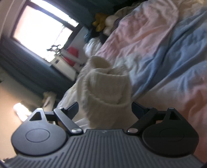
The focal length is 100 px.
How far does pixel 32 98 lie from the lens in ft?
5.771

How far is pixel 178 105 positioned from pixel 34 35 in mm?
2281

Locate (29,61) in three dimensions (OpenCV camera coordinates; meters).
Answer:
(-1.530, -0.402, 1.480)

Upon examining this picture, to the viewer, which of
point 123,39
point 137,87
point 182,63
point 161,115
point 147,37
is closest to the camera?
point 161,115

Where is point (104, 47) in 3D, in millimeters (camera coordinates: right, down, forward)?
(-6, -189, 520)

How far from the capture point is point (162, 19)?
26.8 cm

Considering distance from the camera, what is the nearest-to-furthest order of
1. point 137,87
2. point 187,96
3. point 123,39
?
point 187,96
point 137,87
point 123,39

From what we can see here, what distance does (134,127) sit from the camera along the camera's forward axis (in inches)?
2.42

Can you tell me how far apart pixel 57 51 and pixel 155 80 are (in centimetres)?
139.1

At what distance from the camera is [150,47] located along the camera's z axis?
27.0 centimetres

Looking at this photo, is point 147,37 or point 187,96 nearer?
point 187,96

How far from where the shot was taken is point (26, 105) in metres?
1.507

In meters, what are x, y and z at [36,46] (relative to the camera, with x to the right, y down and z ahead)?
(-1.451, -0.716, 1.559)

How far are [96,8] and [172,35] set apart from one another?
1.447 meters

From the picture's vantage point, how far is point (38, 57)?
1.607m

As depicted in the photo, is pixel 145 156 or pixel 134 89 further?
pixel 134 89

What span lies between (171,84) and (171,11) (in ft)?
0.987

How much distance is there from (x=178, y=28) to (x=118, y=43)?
298 millimetres

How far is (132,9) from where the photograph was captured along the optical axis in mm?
884

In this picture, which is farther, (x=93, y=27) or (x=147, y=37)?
(x=93, y=27)

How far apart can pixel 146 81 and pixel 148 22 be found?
0.282m

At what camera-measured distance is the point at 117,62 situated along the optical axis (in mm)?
390

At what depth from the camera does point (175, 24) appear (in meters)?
0.210
